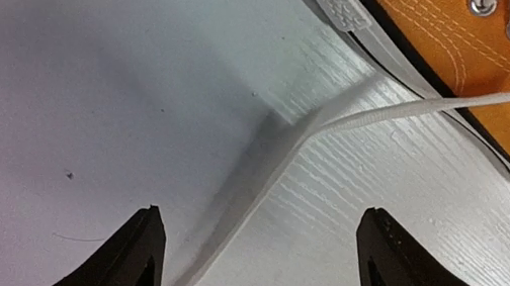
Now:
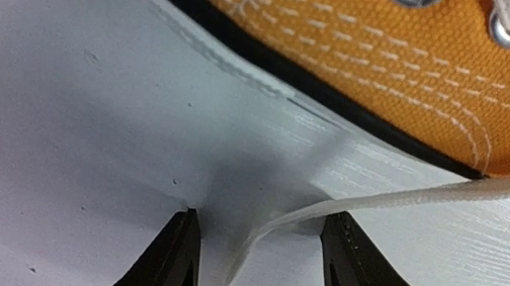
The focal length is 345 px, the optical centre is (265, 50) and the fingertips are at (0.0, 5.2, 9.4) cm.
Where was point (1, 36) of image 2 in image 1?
out of view
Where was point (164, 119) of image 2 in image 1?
[262, 45]
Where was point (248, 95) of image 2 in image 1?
[323, 38]
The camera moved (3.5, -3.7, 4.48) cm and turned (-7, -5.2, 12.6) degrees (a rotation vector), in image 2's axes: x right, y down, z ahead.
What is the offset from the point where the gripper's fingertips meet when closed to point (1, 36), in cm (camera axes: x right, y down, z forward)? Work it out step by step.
Match in image 1: out of view, so can't triangulate
Depth ≈ 8.1 cm
Right of the camera ≈ -7.8 cm
Down from the camera ≈ -0.4 cm
Offset = (right, down, depth) - fingertips = (-7.8, -0.4, 8.1) - (0.0, 5.2, 9.4) = (-7.8, -5.6, -1.3) cm
Would the fingertips close on that exact spot? no
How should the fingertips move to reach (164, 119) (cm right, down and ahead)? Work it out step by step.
Match in image 1: (262, 45)
Lens distortion: small
Without the rotation = (262, 45) rotated by (7, 5.2, -12.6) degrees = (288, 0)
Shift in x = 288 - 164 = 124 px
Pixels from centre = 288 - 265 = 23 px
Depth = (focal length * move right - pixels from centre * move ahead) / shift = (345 * 3.5 - 23 * 4.48) / 124 = (1207.5 - 103.04) / 124 = 1104.46 / 124 = 8.9 cm
Right of the camera = (x - centre x) * depth / focal length = (164 - 265) * 8.9 / 345 = -2.6 cm
Down from the camera = (y - centre y) * depth / focal length = (119 - 50) * 8.9 / 345 = 1.8 cm
Offset = (right, down, depth) - fingertips = (-2.6, 1.8, 8.9) - (0.0, 5.2, 9.4) = (-2.6, -3.4, -0.5) cm
Would the fingertips close on that exact spot? no
